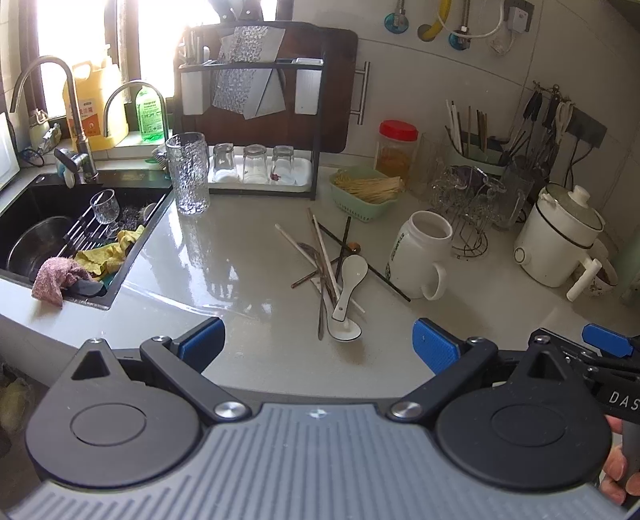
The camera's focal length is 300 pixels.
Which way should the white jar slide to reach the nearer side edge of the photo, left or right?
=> right
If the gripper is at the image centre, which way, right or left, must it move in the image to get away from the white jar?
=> left
